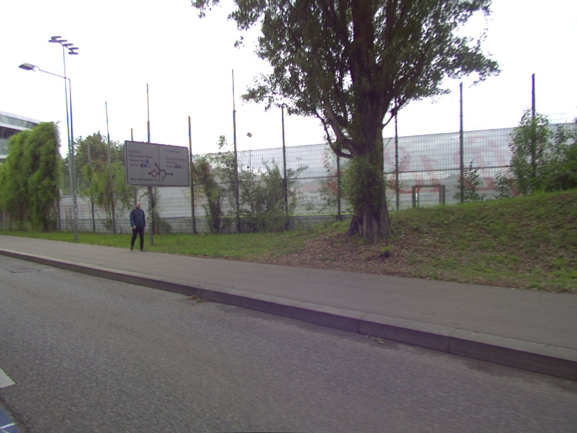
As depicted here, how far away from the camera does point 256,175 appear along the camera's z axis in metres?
17.6

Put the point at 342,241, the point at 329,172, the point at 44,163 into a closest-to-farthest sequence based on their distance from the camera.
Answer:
the point at 342,241 → the point at 329,172 → the point at 44,163

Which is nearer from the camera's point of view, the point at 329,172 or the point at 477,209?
the point at 477,209

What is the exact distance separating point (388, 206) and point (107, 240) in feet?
43.3

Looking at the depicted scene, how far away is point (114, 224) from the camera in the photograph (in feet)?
70.5

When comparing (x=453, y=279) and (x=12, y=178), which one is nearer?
(x=453, y=279)

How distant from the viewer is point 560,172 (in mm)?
11361

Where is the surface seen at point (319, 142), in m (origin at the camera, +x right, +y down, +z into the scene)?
(1.40, -3.32, 16.70)

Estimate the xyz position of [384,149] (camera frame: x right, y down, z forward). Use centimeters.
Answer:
(257, -176, 988)

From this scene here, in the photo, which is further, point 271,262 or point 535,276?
point 271,262

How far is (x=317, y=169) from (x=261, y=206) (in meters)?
3.56

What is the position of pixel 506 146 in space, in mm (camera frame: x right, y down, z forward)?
(8681, -2736, 15044)

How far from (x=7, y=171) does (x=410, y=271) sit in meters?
35.3

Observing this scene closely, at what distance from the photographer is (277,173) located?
14.4 m

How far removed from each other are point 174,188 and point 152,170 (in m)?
3.86

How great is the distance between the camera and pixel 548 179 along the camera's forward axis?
1204 cm

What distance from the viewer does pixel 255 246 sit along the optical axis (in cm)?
1222

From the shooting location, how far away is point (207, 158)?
18.1m

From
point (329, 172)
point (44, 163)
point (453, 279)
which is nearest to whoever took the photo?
point (453, 279)

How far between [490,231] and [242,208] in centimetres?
1076

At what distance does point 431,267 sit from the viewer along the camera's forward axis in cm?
766

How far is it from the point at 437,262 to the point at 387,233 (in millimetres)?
1938

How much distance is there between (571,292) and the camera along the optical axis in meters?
5.73
